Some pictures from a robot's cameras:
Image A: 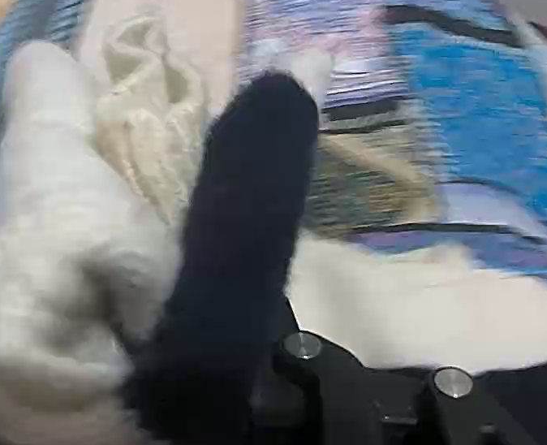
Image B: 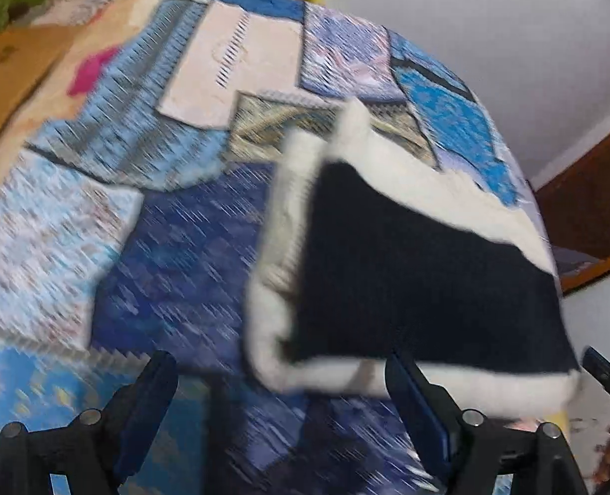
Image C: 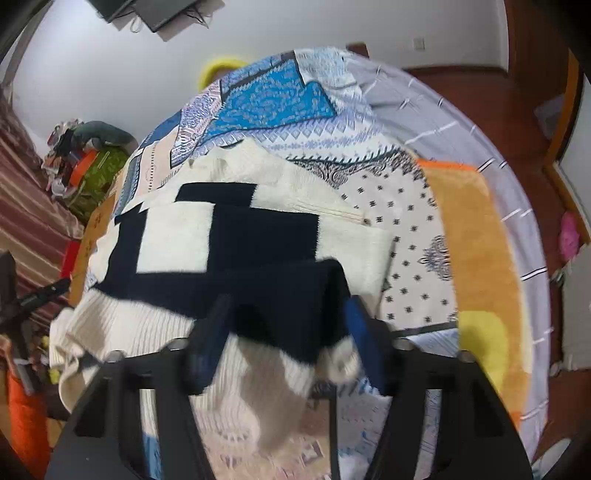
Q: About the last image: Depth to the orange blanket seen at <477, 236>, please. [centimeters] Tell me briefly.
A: Roughly 18.0 centimeters from the viewpoint.
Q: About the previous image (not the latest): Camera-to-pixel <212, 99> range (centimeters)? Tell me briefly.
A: The camera is 34.1 centimeters from pixel <212, 99>.
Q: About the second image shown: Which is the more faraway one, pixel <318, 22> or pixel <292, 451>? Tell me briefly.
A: Pixel <318, 22>, by depth.
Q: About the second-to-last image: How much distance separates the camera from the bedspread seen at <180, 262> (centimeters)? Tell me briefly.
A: The camera is 17.0 centimeters from the bedspread seen at <180, 262>.
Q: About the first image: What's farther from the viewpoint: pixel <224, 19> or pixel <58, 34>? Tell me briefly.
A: Pixel <224, 19> sits farther back.
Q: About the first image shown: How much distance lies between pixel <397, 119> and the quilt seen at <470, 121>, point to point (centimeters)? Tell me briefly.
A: roughly 10.5 centimeters
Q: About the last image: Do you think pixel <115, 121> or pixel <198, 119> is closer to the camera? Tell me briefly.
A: Pixel <198, 119> is closest.
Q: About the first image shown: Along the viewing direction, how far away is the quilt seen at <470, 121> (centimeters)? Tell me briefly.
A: 49.6 centimeters, roughly.
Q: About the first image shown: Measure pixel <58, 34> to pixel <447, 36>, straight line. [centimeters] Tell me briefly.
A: Straight line: 45.0 centimeters.
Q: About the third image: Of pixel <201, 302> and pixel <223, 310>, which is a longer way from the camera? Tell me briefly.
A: Pixel <201, 302>.
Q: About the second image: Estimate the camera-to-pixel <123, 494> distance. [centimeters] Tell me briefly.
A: Roughly 9.2 centimeters.
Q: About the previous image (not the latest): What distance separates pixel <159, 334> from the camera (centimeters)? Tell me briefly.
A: It's 14.4 centimeters away.
